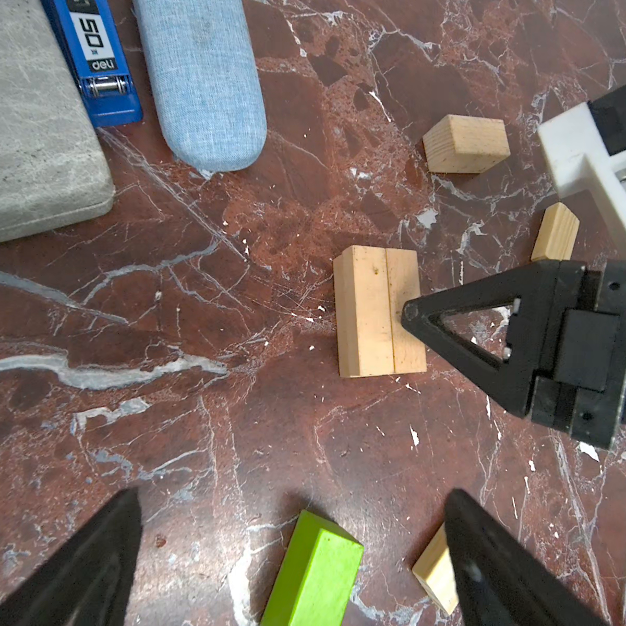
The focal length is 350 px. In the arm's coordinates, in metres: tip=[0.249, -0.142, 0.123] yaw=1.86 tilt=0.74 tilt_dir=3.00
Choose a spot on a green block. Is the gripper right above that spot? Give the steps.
Green block: at (317, 575)
Going straight down, the gripper lands at: (218, 447)
Offset right in the image ≈ 0.048 m
Offset up in the image ≈ -0.059 m
Image right, in the arm's axes = (cos(yaw), sin(yaw)) = (cos(1.86), sin(1.86)) = (-0.285, 0.958)
Image up, in the arm's axes = (-sin(yaw), cos(yaw)) = (-0.958, -0.285)
Move = offset right * image right + offset up * image up = 0.048 * (-0.285, 0.958) + (-0.059) * (-0.958, -0.285) = (0.043, 0.063) m
Goal = tip + move = (0.249, -0.142) + (0.043, 0.063) = (0.292, -0.079) m
Length of the move = sqrt(0.043^2 + 0.063^2) = 0.076 m
Lined up (within 0.02 m)? 0.076 >= 0.02, so no
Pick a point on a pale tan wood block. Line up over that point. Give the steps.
Pale tan wood block: at (467, 146)
Going straight down, the gripper lands at: (218, 447)
Offset right in the image ≈ 0.174 m
Offset up in the image ≈ 0.198 m
Image right, in the arm's axes = (cos(yaw), sin(yaw)) = (cos(1.86), sin(1.86)) = (-0.285, 0.958)
Image up, in the arm's axes = (-sin(yaw), cos(yaw)) = (-0.958, -0.285)
Move = offset right * image right + offset up * image up = 0.174 * (-0.285, 0.958) + 0.198 * (-0.958, -0.285) = (-0.239, 0.110) m
Goal = tip + move = (0.249, -0.142) + (-0.239, 0.110) = (0.010, -0.032) m
Length of the move = sqrt((-0.239)^2 + 0.110^2) = 0.263 m
Lined up already (within 0.02 m)? 0.263 >= 0.02, so no
